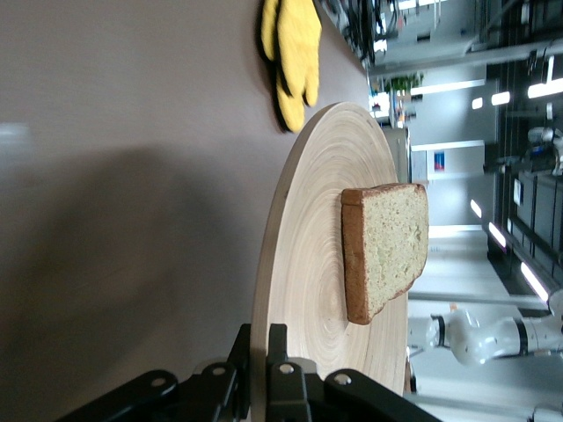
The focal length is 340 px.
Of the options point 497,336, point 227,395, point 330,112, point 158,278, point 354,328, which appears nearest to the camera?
point 227,395

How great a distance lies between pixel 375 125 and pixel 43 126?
0.764 feet

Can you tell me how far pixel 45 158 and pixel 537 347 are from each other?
4.468 ft

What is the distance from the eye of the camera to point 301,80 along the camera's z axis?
47.6 centimetres

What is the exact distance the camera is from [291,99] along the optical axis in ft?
1.584

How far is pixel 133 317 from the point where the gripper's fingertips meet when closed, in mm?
101

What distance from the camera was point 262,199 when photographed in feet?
1.377

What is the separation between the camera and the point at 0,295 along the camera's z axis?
0.480 ft

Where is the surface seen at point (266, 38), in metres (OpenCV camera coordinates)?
(-0.021, -0.214, 0.410)

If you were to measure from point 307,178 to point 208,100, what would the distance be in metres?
0.152

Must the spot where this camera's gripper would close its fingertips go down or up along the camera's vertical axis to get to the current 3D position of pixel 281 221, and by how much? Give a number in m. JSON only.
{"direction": "up", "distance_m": 0.060}

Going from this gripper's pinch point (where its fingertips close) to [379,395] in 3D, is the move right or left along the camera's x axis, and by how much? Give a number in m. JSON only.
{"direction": "right", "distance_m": 0.039}

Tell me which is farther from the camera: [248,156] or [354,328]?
[248,156]

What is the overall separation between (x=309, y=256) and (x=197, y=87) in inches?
6.94

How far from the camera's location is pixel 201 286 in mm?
291

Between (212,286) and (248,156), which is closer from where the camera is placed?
(212,286)

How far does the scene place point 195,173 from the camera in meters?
0.288

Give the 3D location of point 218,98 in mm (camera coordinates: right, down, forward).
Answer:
(-63, -111, 327)

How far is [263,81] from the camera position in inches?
17.00

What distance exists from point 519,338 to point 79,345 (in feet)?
4.217

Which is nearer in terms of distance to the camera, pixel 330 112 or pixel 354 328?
pixel 330 112

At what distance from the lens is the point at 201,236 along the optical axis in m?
0.293

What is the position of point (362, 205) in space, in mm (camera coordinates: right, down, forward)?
(62, -8, 269)

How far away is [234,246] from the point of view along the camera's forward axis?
34.9 centimetres

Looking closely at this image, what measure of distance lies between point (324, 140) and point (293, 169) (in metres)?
0.065

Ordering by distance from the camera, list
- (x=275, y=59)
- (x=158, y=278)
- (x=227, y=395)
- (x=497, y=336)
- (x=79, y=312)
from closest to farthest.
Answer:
1. (x=227, y=395)
2. (x=79, y=312)
3. (x=158, y=278)
4. (x=275, y=59)
5. (x=497, y=336)

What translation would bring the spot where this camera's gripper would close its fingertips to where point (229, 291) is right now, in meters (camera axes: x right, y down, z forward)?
(-0.044, 0.013, 0.172)
